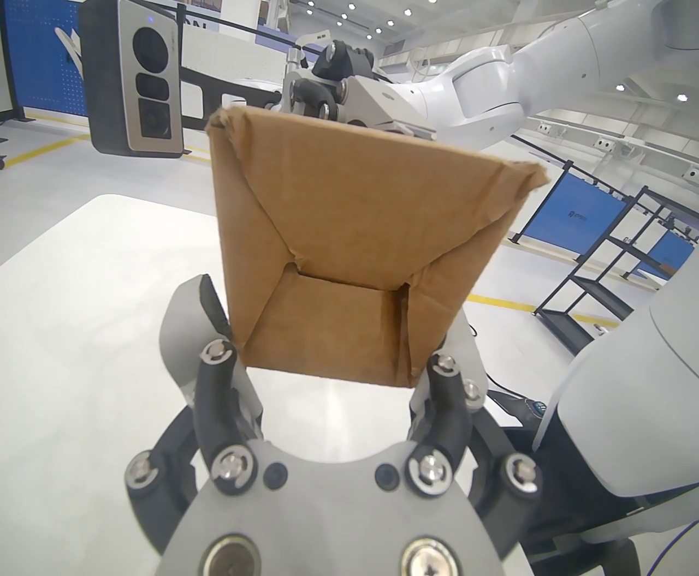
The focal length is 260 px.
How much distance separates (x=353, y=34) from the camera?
4.871m

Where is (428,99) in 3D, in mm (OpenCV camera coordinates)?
(107, -218, 283)

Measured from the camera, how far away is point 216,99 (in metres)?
0.166

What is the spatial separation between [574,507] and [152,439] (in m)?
0.755

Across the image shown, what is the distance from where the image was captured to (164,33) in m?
0.108

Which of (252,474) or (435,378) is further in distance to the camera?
(435,378)

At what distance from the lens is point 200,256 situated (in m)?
0.428

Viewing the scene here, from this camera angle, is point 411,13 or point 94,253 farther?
point 411,13

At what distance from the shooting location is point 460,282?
0.267 ft

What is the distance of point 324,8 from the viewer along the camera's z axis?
4.574 m

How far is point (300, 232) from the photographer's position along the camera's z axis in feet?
0.252

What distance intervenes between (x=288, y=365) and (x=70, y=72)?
140.78 inches

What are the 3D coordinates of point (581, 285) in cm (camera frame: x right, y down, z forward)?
(178.3, -5.5, 179.1)

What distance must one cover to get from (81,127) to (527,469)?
149.39 inches

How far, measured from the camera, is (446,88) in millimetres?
290

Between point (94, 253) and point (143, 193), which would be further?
point (143, 193)

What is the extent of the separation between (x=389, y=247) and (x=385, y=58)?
22.826ft

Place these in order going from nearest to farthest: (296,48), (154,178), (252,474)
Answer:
(252,474)
(296,48)
(154,178)

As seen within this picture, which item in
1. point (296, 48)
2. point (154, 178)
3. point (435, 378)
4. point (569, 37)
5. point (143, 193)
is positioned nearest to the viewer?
point (435, 378)

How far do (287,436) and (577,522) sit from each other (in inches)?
25.77

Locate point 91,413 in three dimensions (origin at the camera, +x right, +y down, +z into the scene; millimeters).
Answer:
(-212, 105, 214)

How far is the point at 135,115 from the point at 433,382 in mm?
167

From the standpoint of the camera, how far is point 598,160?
3829mm
